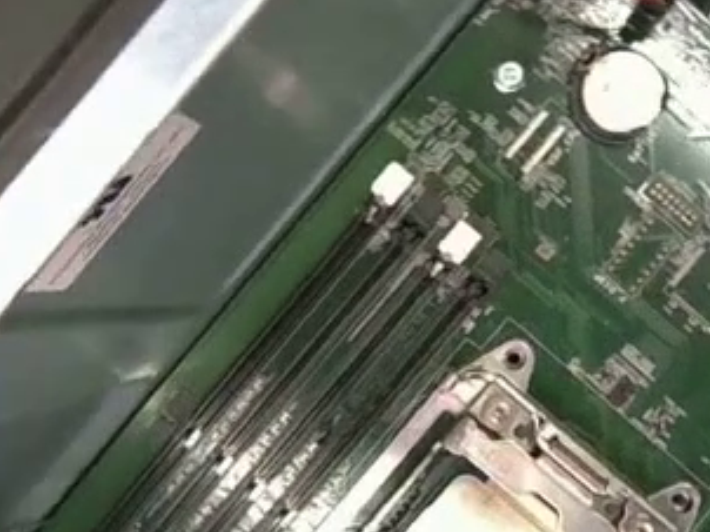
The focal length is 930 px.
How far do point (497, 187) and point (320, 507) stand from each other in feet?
0.30

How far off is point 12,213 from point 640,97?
175mm

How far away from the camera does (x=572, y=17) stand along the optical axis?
23.4cm

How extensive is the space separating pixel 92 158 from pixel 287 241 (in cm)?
14.9

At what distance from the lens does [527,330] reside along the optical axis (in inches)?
9.18

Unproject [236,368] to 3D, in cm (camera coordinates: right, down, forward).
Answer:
(-2.9, 2.6, 23.6)

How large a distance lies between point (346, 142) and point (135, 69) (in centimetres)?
14.2

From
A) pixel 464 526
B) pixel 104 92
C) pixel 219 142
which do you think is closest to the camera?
pixel 104 92

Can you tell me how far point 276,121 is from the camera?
0.547ft

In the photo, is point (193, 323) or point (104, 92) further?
point (193, 323)

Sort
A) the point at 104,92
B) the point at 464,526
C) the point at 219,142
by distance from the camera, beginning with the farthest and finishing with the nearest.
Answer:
the point at 464,526 → the point at 219,142 → the point at 104,92

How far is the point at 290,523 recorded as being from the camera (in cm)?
23.6

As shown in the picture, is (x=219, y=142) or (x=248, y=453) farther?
(x=248, y=453)

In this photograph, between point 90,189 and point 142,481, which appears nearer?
point 90,189

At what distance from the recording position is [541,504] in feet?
0.74

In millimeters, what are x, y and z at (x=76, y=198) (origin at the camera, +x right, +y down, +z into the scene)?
(-25, -6, 89)

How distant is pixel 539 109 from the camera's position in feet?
0.77

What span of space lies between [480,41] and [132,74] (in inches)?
6.34

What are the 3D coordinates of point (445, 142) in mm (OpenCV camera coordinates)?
(23, -31, 236)

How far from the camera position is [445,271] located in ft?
0.76

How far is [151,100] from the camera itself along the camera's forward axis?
0.290 feet

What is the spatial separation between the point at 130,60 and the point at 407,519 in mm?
166

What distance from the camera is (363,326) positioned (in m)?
0.23
